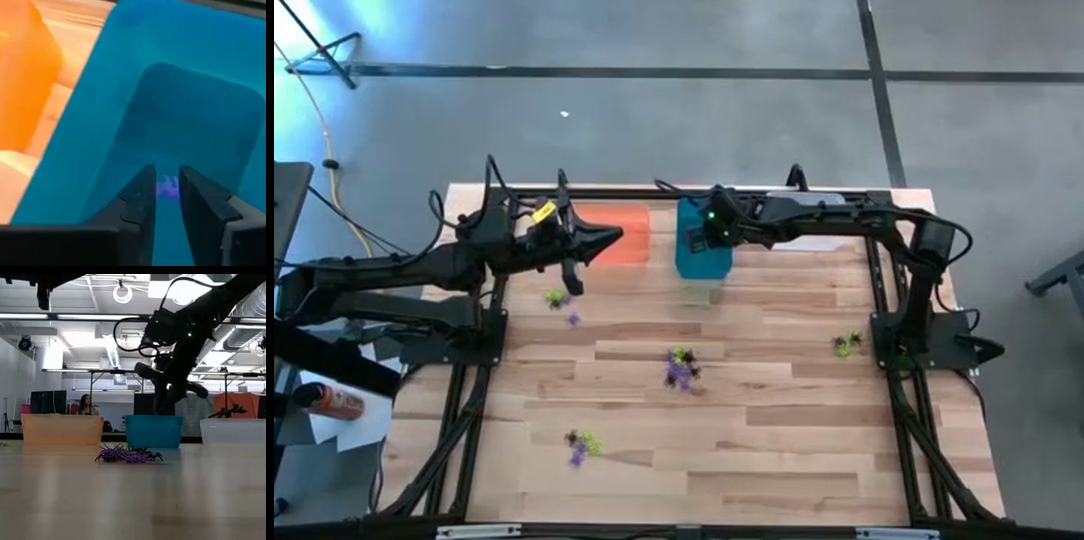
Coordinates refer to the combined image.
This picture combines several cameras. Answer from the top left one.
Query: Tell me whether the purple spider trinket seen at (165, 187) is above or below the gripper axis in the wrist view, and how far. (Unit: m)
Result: down: 0.050
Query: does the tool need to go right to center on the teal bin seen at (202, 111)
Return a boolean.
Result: True
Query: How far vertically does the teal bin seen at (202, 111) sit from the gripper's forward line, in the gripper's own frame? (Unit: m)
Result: up: 0.004
